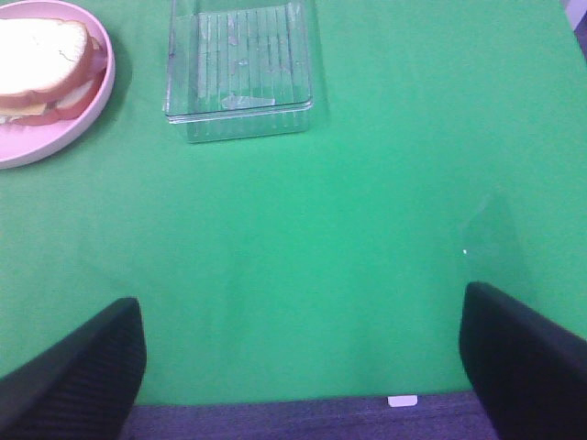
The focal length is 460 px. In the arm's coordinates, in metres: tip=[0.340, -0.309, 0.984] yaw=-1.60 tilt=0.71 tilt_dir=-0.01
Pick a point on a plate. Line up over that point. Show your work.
Plate: pixel (25, 146)
Where the gripper would land: (290, 353)
Offset right in the picture ≈ -0.252 m
Offset up in the picture ≈ 0.190 m
Picture right, in the arm's axes = (cos(yaw), sin(yaw)) = (cos(-1.60), sin(-1.60)) = (-0.029, -1.000)
Picture up, in the arm's axes = (-sin(yaw), cos(yaw)) = (1.000, -0.029)
Move = offset right × picture right + offset up × picture up = -0.252 × (-0.029, -1.000) + 0.190 × (1.000, -0.029) = (0.197, 0.246) m
Target = tip + move = (0.340, -0.309) + (0.197, 0.246) = (0.537, -0.063) m
Distance to move = √(0.197² + 0.246²) = 0.315 m
Lined up to begin with (within 0.02 m)? 0.315 ≥ 0.02, so no
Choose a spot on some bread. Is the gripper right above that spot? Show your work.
Bread: pixel (46, 52)
Where the gripper would land: (290, 353)
Offset right in the picture ≈ -0.239 m
Offset up in the picture ≈ 0.282 m
Picture right, in the arm's axes = (cos(yaw), sin(yaw)) = (cos(-1.60), sin(-1.60)) = (-0.029, -1.000)
Picture up, in the arm's axes = (-sin(yaw), cos(yaw)) = (1.000, -0.029)
Move = offset right × picture right + offset up × picture up = -0.239 × (-0.029, -1.000) + 0.282 × (1.000, -0.029) = (0.289, 0.231) m
Target = tip + move = (0.340, -0.309) + (0.289, 0.231) = (0.629, -0.078) m
Distance to move = √(0.289² + 0.231²) = 0.370 m
Lined up (within 0.02 m)? 0.370 ≥ 0.02, so no
